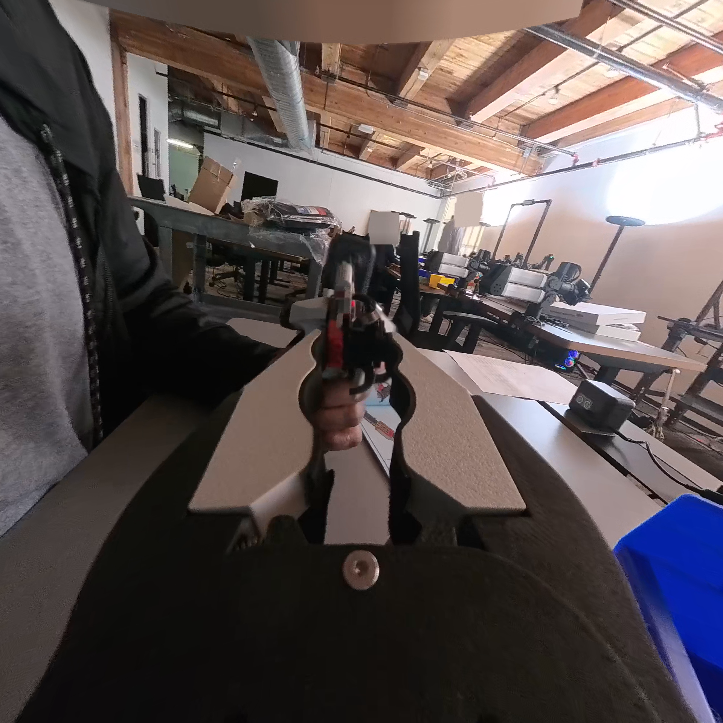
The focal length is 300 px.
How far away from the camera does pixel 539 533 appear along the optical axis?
6.0 cm

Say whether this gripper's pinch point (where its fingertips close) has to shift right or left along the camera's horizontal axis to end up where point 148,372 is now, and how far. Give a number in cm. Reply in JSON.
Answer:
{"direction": "left", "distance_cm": 23.9}

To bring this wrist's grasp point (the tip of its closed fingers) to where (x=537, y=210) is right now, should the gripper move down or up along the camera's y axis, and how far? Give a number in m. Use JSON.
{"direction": "up", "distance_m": 2.086}

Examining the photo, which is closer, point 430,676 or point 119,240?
point 430,676

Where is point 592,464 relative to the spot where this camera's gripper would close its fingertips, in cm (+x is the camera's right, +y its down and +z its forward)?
(30.6, 15.0, 24.6)

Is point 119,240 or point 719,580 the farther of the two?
point 119,240

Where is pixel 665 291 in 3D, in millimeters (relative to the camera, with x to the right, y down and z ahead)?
(3398, -785, 3390)

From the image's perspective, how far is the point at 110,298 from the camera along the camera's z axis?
0.907ft

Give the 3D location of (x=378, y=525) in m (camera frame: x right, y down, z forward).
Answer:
(0.014, 0.132, 0.244)

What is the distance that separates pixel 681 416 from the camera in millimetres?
3027

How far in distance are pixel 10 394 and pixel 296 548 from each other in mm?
229

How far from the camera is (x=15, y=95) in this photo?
157 millimetres

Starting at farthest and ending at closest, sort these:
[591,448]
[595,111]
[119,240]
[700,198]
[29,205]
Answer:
1. [595,111]
2. [700,198]
3. [591,448]
4. [119,240]
5. [29,205]

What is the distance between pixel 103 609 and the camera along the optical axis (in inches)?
1.90

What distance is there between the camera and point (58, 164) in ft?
0.615

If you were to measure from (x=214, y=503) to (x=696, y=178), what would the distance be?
5221 millimetres

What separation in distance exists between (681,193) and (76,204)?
5199 mm

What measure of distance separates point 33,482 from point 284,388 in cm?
23.2

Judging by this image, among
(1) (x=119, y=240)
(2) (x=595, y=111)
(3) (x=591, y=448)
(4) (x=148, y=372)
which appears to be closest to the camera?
(1) (x=119, y=240)

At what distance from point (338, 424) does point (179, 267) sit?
2.433m

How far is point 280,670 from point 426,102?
6.462 metres

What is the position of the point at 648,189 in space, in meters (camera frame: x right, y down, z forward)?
(3.494, -2.088, 3.692)

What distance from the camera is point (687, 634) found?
0.204 metres

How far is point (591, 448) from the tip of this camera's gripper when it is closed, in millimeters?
459

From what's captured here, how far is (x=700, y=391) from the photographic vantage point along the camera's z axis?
8.816 feet

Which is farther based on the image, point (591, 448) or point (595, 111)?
point (595, 111)

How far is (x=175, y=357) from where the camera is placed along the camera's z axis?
0.338m
